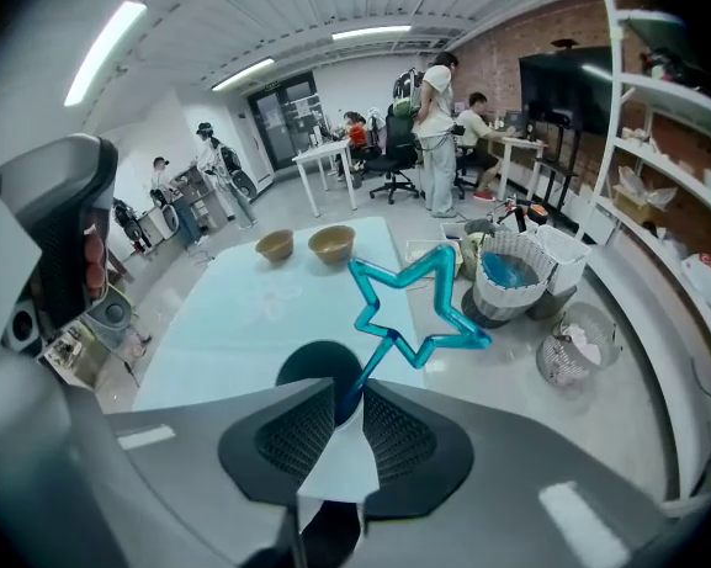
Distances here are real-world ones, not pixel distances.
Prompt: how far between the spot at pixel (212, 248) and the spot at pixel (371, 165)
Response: The distance of the spot at pixel (212, 248) from the spot at pixel (371, 165) is about 2.75 meters.

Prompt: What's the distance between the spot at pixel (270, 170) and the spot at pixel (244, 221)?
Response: The spot at pixel (244, 221) lies at a distance from the spot at pixel (270, 170) of about 3.28 meters.

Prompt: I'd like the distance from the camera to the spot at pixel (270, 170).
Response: Seen from the camera, the spot at pixel (270, 170) lies at a depth of 4.84 meters.

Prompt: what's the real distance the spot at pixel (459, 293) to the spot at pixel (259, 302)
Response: The 3D distance between the spot at pixel (459, 293) and the spot at pixel (259, 302) comes to 1.15 meters.

